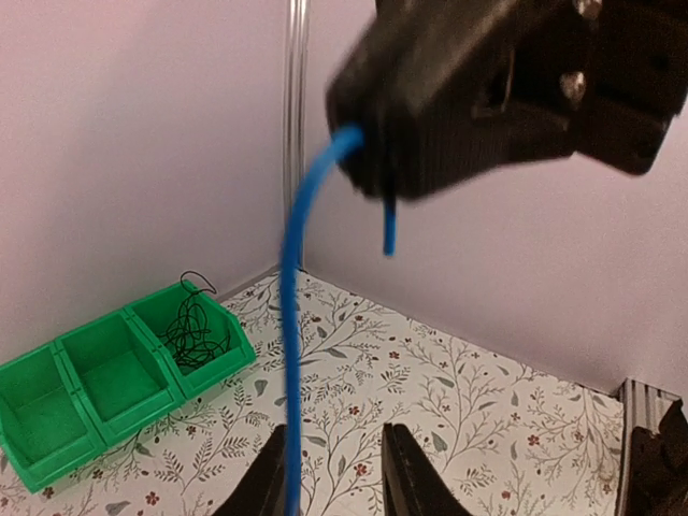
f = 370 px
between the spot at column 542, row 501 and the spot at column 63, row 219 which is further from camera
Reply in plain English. Between the spot at column 63, row 219 and the spot at column 542, row 501, the one that lies farther from the camera is the spot at column 63, row 219.
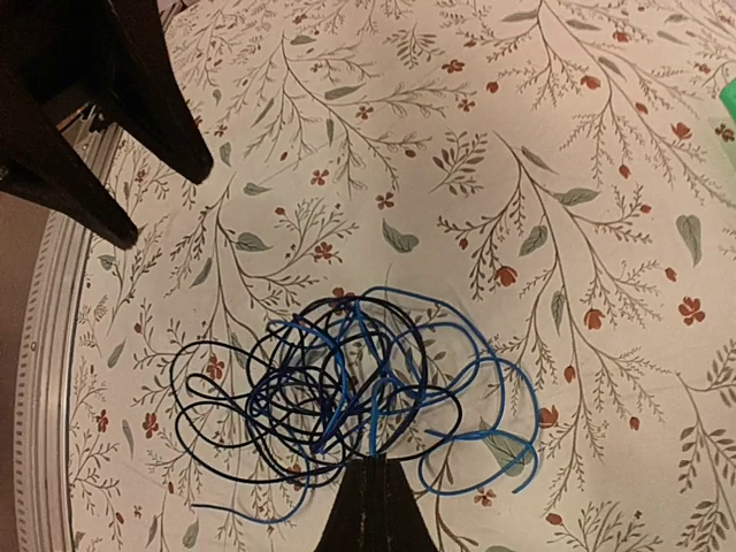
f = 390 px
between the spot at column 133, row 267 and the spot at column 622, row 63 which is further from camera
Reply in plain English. Between the spot at column 622, row 63 and the spot at column 133, row 267, the one that lies farther from the camera is the spot at column 133, row 267.
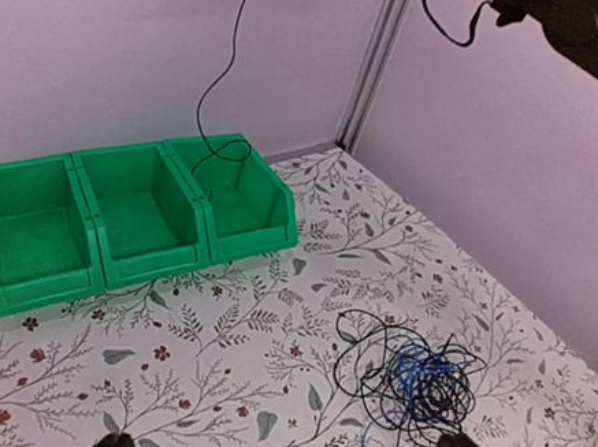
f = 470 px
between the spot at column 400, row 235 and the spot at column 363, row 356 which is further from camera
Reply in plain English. Between the spot at column 363, row 356 and the spot at column 400, row 235, the one that lies farther from the camera is the spot at column 400, row 235.
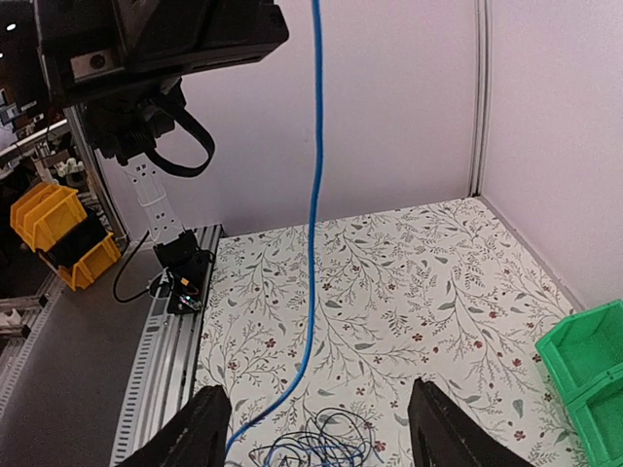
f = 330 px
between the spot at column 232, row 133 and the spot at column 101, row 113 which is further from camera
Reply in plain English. Between the spot at column 101, row 113 and the spot at column 232, row 133, the one that lies farther from the camera is the spot at column 232, row 133.
